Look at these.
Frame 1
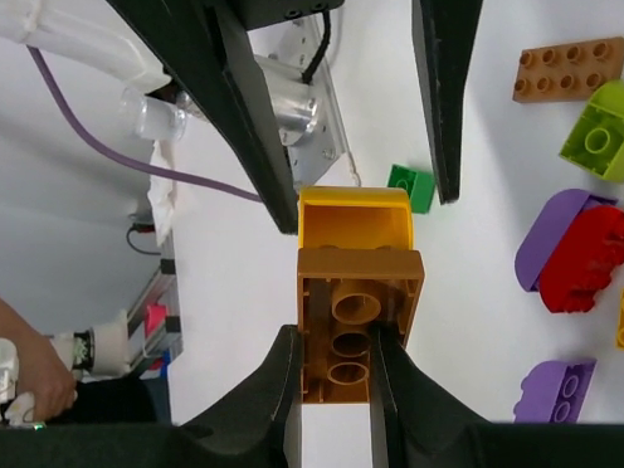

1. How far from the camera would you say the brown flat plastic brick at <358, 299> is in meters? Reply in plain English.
The brown flat plastic brick at <358, 299> lies at roughly 0.13 m from the camera.
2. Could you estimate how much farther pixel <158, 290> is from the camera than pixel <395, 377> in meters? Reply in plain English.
Seen from the camera, pixel <158, 290> lies further off than pixel <395, 377> by about 0.85 m.
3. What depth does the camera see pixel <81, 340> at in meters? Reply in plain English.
Pixel <81, 340> appears at a camera distance of 1.07 m.
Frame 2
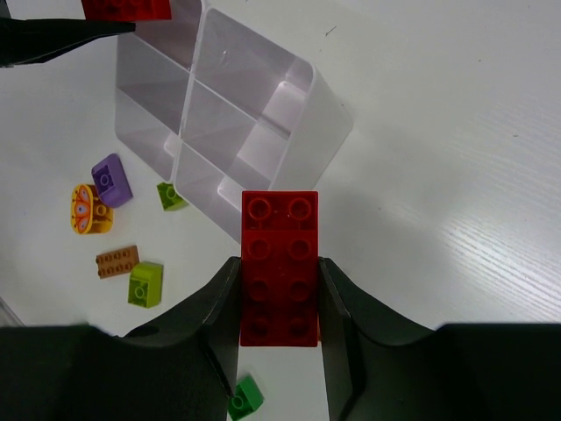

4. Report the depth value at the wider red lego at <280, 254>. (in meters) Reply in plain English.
Relative to the camera, the wider red lego at <280, 254> sits at a depth of 0.14 m.
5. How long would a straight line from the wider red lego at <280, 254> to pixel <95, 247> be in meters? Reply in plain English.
The estimated distance from pixel <95, 247> to the wider red lego at <280, 254> is 0.41 m.
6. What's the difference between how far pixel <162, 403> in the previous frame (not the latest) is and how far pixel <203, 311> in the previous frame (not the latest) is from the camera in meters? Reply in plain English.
The depth of pixel <162, 403> in the previous frame (not the latest) exceeds that of pixel <203, 311> in the previous frame (not the latest) by 0.25 m.
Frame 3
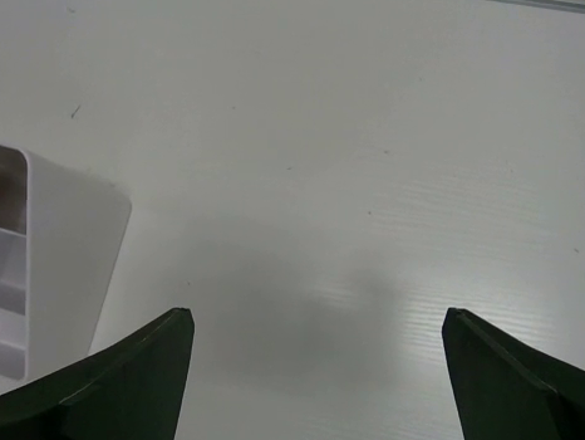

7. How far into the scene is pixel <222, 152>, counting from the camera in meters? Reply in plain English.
From where the picture was taken, pixel <222, 152> is about 0.41 m away.
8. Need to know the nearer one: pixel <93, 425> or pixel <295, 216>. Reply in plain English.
Between pixel <93, 425> and pixel <295, 216>, the one that comes first in depth is pixel <93, 425>.
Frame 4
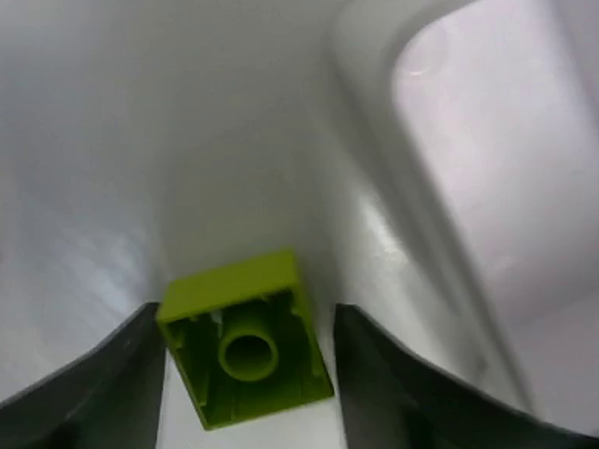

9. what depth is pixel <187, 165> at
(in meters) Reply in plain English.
From the look of it, pixel <187, 165> is 0.14 m from the camera.
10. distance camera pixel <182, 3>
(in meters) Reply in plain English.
The camera sees pixel <182, 3> at a depth of 0.13 m.
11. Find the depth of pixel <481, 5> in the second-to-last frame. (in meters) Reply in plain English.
Looking through the camera, pixel <481, 5> in the second-to-last frame is about 0.40 m away.
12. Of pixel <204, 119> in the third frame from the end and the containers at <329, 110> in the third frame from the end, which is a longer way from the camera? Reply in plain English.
Seen from the camera, of pixel <204, 119> in the third frame from the end and the containers at <329, 110> in the third frame from the end the further one is pixel <204, 119> in the third frame from the end.
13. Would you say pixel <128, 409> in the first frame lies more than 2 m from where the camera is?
No
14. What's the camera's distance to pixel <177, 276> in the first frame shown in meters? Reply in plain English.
Measured from the camera, pixel <177, 276> in the first frame shown is 0.90 m away.
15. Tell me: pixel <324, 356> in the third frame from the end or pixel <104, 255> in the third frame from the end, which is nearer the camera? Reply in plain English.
Looking at pixel <324, 356> in the third frame from the end and pixel <104, 255> in the third frame from the end, what sits nearer the lens is pixel <324, 356> in the third frame from the end.
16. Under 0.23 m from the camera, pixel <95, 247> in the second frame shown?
No
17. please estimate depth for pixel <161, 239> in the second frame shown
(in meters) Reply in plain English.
The distance between the lens and pixel <161, 239> in the second frame shown is 0.41 m.
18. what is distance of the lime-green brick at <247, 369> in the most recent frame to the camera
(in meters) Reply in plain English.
Measured from the camera, the lime-green brick at <247, 369> in the most recent frame is 0.14 m away.
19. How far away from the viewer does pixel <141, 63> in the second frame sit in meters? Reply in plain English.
The estimated depth of pixel <141, 63> in the second frame from the camera is 0.32 m.
